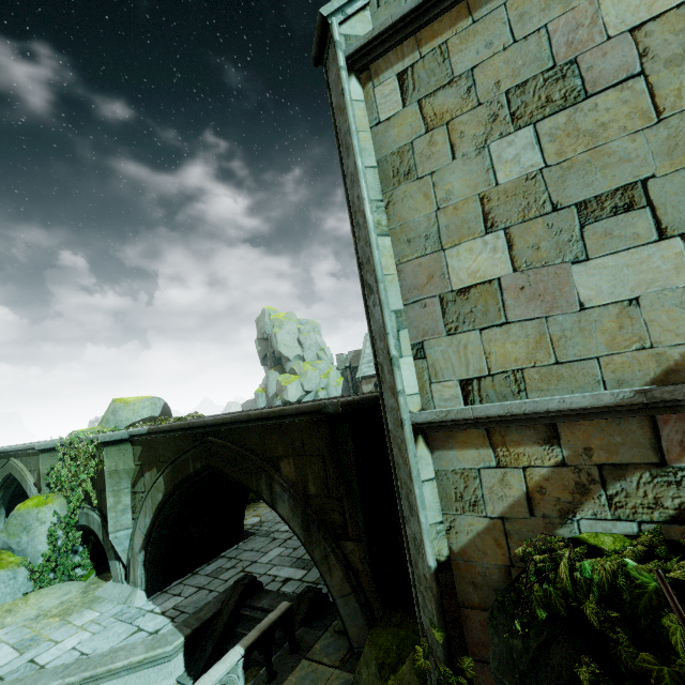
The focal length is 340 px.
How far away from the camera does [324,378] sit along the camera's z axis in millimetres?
47531

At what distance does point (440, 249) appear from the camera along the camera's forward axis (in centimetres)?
372

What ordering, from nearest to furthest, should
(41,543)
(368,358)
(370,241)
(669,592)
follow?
(669,592) < (370,241) < (41,543) < (368,358)

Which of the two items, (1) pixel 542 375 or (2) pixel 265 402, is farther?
(2) pixel 265 402

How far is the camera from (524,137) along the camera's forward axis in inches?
131

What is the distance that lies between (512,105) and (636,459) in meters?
3.45

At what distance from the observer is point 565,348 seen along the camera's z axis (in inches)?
122

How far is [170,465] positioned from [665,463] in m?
10.7

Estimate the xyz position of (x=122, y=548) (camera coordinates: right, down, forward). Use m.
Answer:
(-6.98, 6.54, 10.88)

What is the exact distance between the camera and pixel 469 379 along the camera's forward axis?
3.51 meters

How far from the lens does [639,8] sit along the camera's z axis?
115 inches

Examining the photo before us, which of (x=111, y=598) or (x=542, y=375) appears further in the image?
(x=111, y=598)

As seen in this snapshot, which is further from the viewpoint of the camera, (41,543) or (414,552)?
(41,543)

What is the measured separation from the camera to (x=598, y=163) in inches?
119

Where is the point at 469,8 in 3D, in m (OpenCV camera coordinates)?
(1.35, -3.57, 3.65)

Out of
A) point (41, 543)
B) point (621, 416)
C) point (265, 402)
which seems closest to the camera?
point (621, 416)

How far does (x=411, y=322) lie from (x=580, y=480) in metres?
2.12

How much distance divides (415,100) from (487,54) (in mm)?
790

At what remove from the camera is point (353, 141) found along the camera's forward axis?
407 centimetres

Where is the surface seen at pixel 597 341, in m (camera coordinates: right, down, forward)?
(2.22, 0.00, 2.98)

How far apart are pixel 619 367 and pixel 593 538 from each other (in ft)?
4.73

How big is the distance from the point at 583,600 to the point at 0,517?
25871 mm

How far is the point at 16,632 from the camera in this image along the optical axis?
9.60 metres
